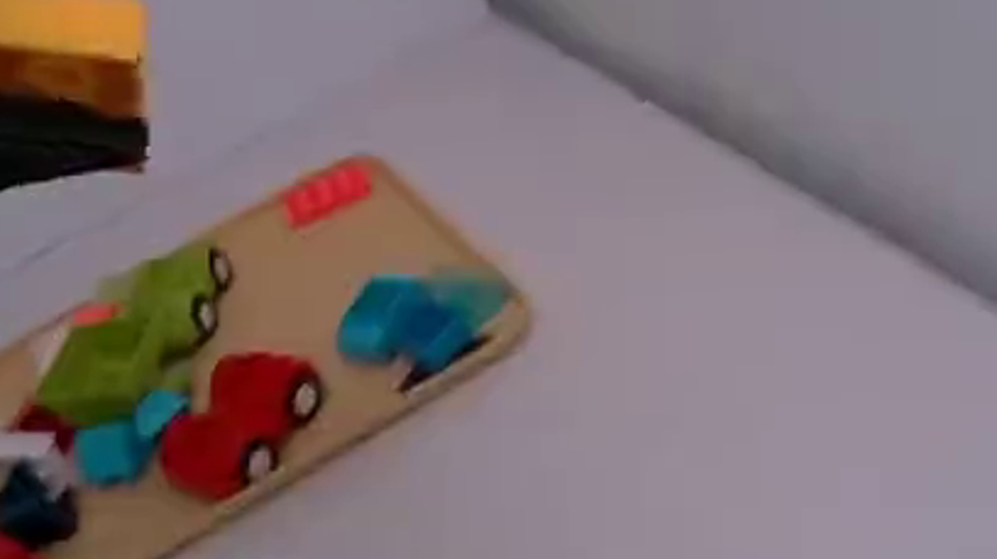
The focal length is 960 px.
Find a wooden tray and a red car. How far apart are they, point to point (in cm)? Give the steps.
Wooden tray: at (299, 277), depth ≈ 64.4 cm
Red car: at (218, 450), depth ≈ 50.4 cm
Gap in the image plane ≈ 10.6 cm
Depth gap = 64.4 - 50.4 = 14.0 cm
Straight-line distance = √(gap in the image plane² + depth gap²) = √(10.6² + 14.0²) = 17.6 cm
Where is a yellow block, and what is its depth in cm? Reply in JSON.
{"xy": [28, 35], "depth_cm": 17.5}
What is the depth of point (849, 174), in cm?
54.7
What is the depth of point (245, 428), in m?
0.509
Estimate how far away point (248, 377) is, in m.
0.539
